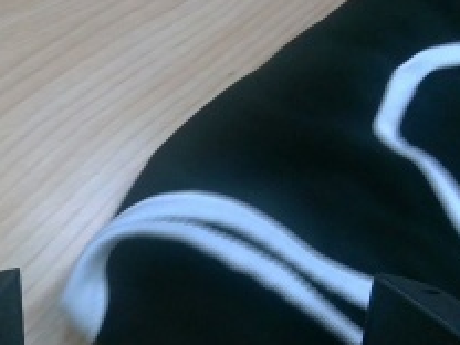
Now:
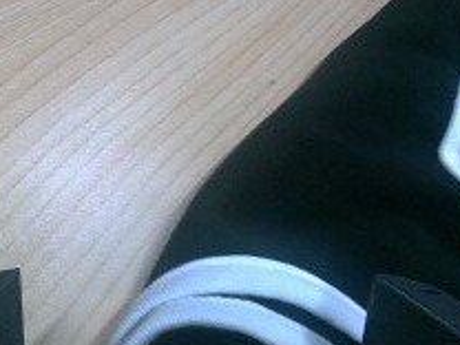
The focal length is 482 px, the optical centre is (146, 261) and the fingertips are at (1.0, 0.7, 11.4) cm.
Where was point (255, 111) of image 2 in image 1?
[214, 94]
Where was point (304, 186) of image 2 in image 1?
[250, 149]
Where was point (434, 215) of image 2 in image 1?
[366, 174]
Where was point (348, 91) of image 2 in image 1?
[292, 76]
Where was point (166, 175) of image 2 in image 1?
[136, 145]
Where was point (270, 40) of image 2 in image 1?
[232, 42]
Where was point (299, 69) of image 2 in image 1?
[255, 63]
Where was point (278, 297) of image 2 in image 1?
[230, 224]
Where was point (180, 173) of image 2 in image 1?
[147, 143]
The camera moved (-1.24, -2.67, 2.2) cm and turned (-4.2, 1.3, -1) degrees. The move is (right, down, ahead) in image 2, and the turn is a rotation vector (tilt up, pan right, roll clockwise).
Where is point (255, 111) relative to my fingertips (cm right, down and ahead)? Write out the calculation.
Same point in image 1: (214, 94)
Lens distortion: small
Corrected for the turn = (214, 94) rotated by (4.2, -1.3, 1) degrees = (208, 55)
Parallax in y = 55 - 111 = -56 px
Pixels from centre = 55 - 261 = -206 px
Depth = (focal length * move down - pixels from centre * move ahead) / parallax = (482 * (-2.67) - (-206) * 2.2) / (-56) = (-1286.94 - (-453.2)) / (-56) = -833.74 / (-56) = 14.9 cm
Right of the camera = (x - centre x) * depth / focal length = (255 - 146) * 14.9 / 482 = 3.4 cm
Down from the camera = (y - centre y) * depth / focal length = (111 - 261) * 14.9 / 482 = -4.6 cm
From the fingertips = (right, down, depth) - fingertips = (3.4, -4.6, 14.9) - (1.0, 0.7, 11.4) = (2.4, -5.3, 3.5) cm
Between the fingers? no
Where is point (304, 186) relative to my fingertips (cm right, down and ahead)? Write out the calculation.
Same point in image 1: (250, 149)
Lens distortion: small
Corrected for the turn = (250, 149) rotated by (4.2, -1.3, 1) degrees = (243, 113)
Parallax in y = 113 - 186 = -73 px
Pixels from centre = 113 - 261 = -148 px
Depth = (focal length * move down - pixels from centre * move ahead) / parallax = (482 * (-2.67) - (-148) * 2.2) / (-73) = (-1286.94 - (-325.6)) / (-73) = -961.34 / (-73) = 13.2 cm
Right of the camera = (x - centre x) * depth / focal length = (304 - 146) * 13.2 / 482 = 4.3 cm
Down from the camera = (y - centre y) * depth / focal length = (186 - 261) * 13.2 / 482 = -2.1 cm
From the fingertips = (right, down, depth) - fingertips = (4.3, -2.1, 13.2) - (1.0, 0.7, 11.4) = (3.3, -2.8, 1.8) cm
Between the fingers? no
